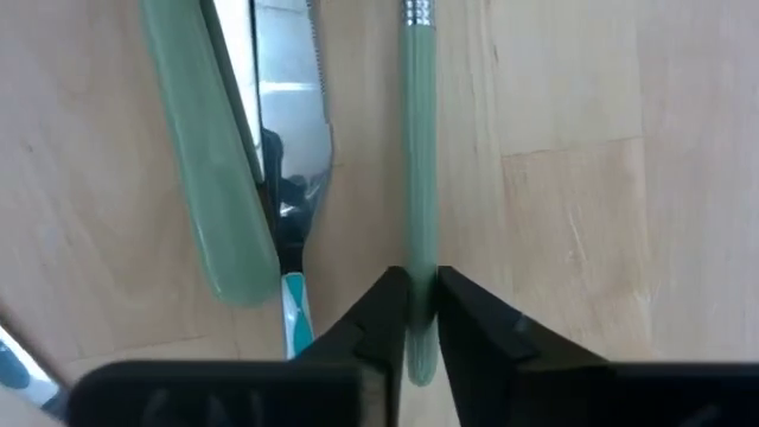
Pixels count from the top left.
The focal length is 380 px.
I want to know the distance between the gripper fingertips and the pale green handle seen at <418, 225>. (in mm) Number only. 19
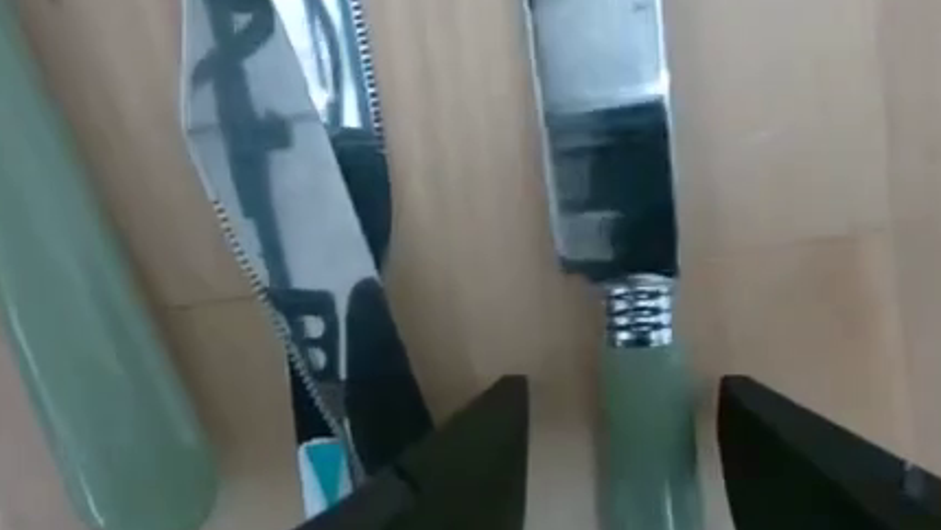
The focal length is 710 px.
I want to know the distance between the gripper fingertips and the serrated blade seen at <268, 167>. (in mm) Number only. 61
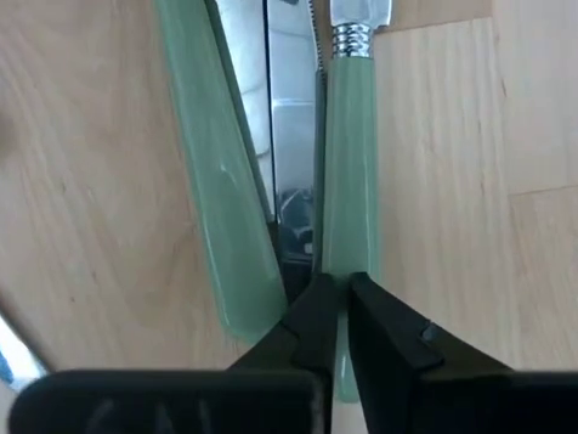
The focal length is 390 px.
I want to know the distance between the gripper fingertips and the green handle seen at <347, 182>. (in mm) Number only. 32
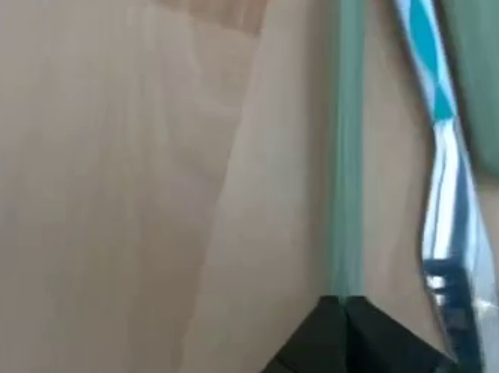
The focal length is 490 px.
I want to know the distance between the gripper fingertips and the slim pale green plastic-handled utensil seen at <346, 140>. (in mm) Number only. 42
